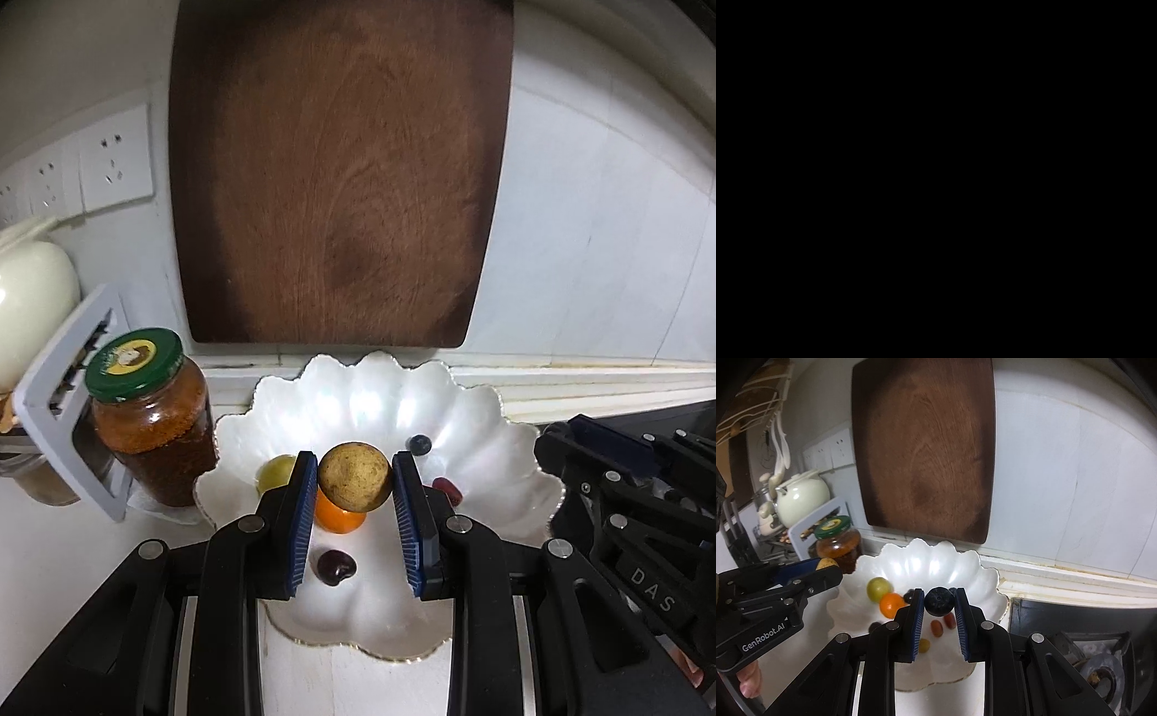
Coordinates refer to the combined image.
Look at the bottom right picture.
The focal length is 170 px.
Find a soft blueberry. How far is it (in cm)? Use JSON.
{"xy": [939, 601], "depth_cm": 11.6}
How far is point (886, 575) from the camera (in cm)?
33.5
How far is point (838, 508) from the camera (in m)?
0.373
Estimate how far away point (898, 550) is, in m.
0.351
